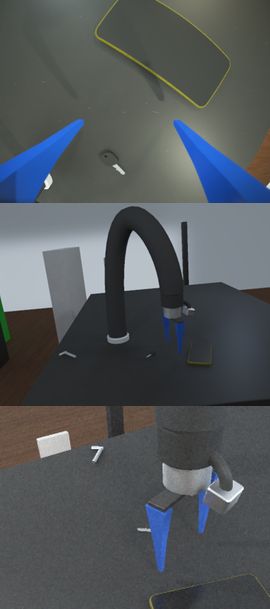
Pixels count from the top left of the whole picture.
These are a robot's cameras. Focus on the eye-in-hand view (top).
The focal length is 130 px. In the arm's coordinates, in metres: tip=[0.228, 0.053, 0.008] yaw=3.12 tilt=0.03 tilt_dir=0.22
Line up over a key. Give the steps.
Key: at (111, 161)
Going straight down, the gripper lands at: (129, 114)
Error right in the image: about -0.028 m
Error up in the image: about -0.069 m
Image right, in the arm's axes = (cos(yaw), sin(yaw)) = (cos(3.12), sin(3.12)) = (-1.000, 0.022)
Image up, in the arm's axes = (-sin(yaw), cos(yaw)) = (-0.022, -1.000)
Move = error right * image right + error up * image up = -0.028 * (-1.000, 0.022) + (-0.069) * (-0.022, -1.000) = (0.030, 0.068) m
Goal = tip + move = (0.228, 0.053) + (0.030, 0.068) = (0.258, 0.121) m
Length of the move = sqrt(0.030^2 + 0.068^2) = 0.074 m
Lined up before moving (within 0.02 m)? 0.074 >= 0.02, so no
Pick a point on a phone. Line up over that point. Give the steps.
Phone: at (166, 47)
Going straight down, the gripper lands at: (129, 114)
Error right in the image: about 0.038 m
Error up in the image: about 0.074 m
Image right, in the arm's axes = (cos(yaw), sin(yaw)) = (cos(3.12), sin(3.12)) = (-1.000, 0.022)
Image up, in the arm's axes = (-sin(yaw), cos(yaw)) = (-0.022, -1.000)
Move = error right * image right + error up * image up = 0.038 * (-1.000, 0.022) + 0.074 * (-0.022, -1.000) = (-0.040, -0.073) m
Goal = tip + move = (0.228, 0.053) + (-0.040, -0.073) = (0.188, -0.020) m
Length of the move = sqrt((-0.040)^2 + (-0.073)^2) = 0.083 m
Lined up before moving (within 0.02 m)? 0.083 >= 0.02, so no
